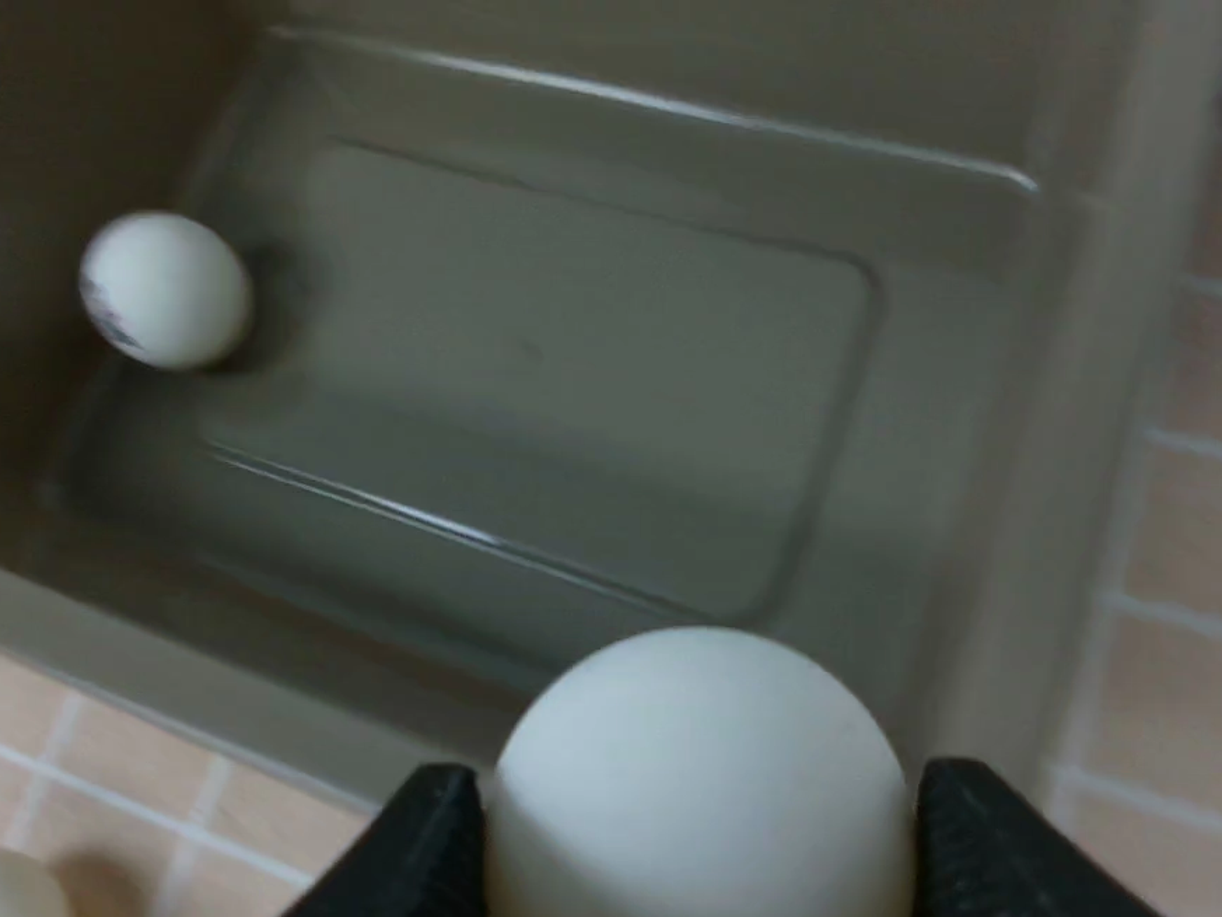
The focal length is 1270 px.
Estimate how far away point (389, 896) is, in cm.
9.0
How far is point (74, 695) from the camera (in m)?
0.326
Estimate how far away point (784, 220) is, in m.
0.324
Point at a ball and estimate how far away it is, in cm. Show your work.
Position in the image: (700, 816)
Opposite edges: (487, 817), (911, 817)
Span in the image = 911 - 487 = 424 px
Physical span ≈ 3.7 cm
Depth = focal length × physical span / span in the image = 1270 × 3.7 / 424 = 11.1 cm
